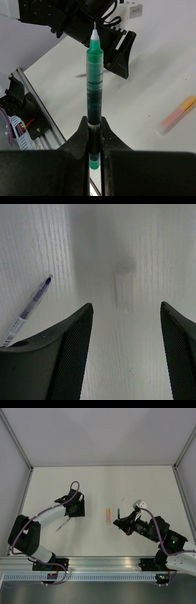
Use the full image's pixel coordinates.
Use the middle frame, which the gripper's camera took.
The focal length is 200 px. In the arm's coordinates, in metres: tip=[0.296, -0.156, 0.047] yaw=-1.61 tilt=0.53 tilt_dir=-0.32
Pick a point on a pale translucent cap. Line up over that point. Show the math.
Pale translucent cap: at (124, 292)
Where the gripper would land: (118, 286)
Offset right in the picture ~ 0.005 m
Offset up in the picture ~ -0.008 m
Picture right, in the arm's axes = (cos(yaw), sin(yaw)) = (cos(-1.61), sin(-1.61)) = (-0.039, -0.999)
Picture up, in the arm's axes = (-sin(yaw), cos(yaw)) = (0.999, -0.039)
Move = offset right * picture right + offset up * picture up = 0.005 * (-0.039, -0.999) + (-0.008) * (0.999, -0.039) = (-0.008, -0.005) m
Goal = tip + move = (0.296, -0.156) + (-0.008, -0.005) = (0.288, -0.161) m
Distance to move = sqrt((-0.008)**2 + (-0.005)**2) = 0.009 m
Lined up before moving (within 0.02 m)? 0.009 < 0.02, so yes
